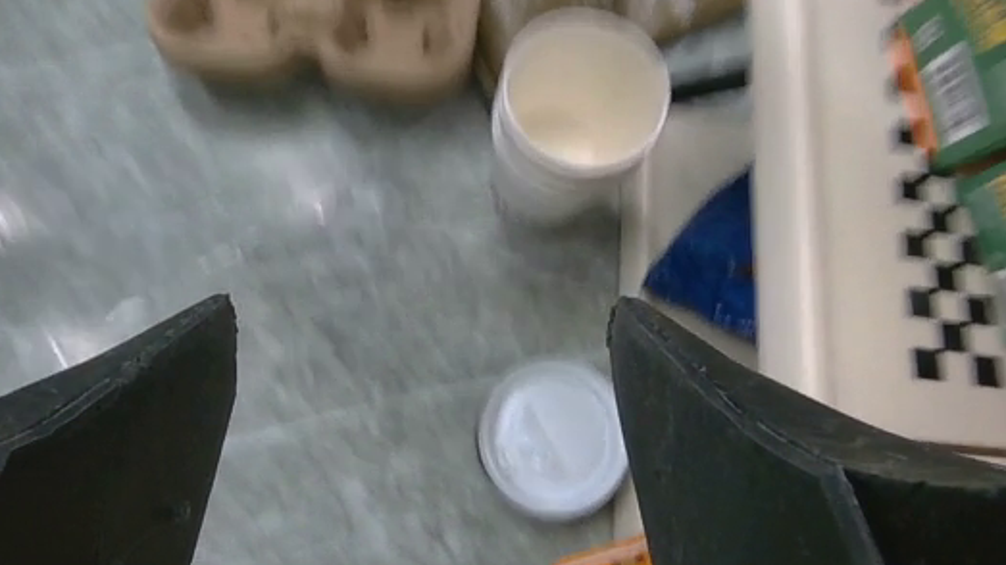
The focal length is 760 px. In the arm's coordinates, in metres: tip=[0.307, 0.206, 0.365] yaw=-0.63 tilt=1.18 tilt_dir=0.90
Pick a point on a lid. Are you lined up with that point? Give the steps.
Lid: at (549, 427)
Going straight down, the gripper lands at: (405, 413)
Error right in the picture: about 0.089 m
Error up in the picture: about -0.010 m
Picture right, in the arm's axes = (cos(yaw), sin(yaw)) = (cos(-0.63), sin(-0.63)) = (0.808, -0.589)
Picture up, in the arm's axes = (-sin(yaw), cos(yaw)) = (0.589, 0.808)
Move = error right * picture right + error up * picture up = 0.089 * (0.808, -0.589) + (-0.010) * (0.589, 0.808) = (0.066, -0.061) m
Target = tip + move = (0.307, 0.206) + (0.066, -0.061) = (0.373, 0.145) m
Length of the move = sqrt(0.066^2 + (-0.061)^2) = 0.090 m
Lined up (within 0.02 m)? 0.090 >= 0.02, so no
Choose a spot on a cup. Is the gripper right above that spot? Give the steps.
Cup: at (583, 91)
Going straight down, the gripper lands at: (405, 413)
Error right in the picture: about 0.100 m
Error up in the picture: about 0.180 m
Picture right, in the arm's axes = (cos(yaw), sin(yaw)) = (cos(-0.63), sin(-0.63)) = (0.808, -0.589)
Picture up, in the arm's axes = (-sin(yaw), cos(yaw)) = (0.589, 0.808)
Move = error right * picture right + error up * picture up = 0.100 * (0.808, -0.589) + 0.180 * (0.589, 0.808) = (0.187, 0.087) m
Target = tip + move = (0.307, 0.206) + (0.187, 0.087) = (0.494, 0.293) m
Length of the move = sqrt(0.187^2 + 0.087^2) = 0.206 m
Lined up (within 0.02 m)? 0.206 >= 0.02, so no
